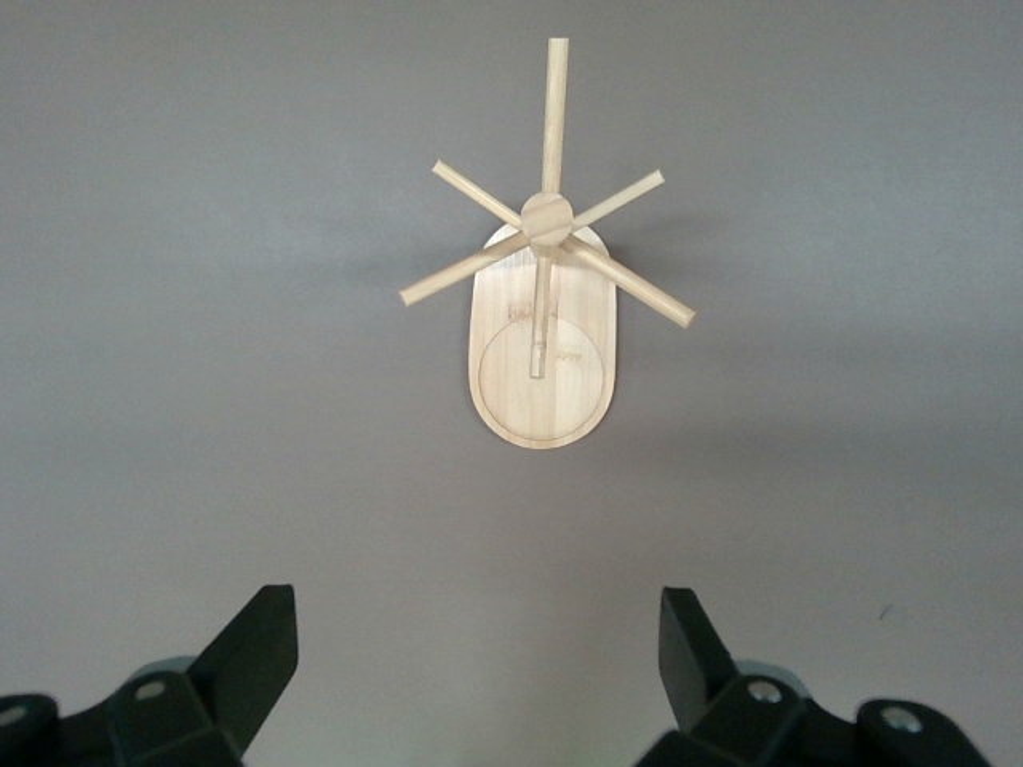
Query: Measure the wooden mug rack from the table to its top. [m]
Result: 0.290 meters.
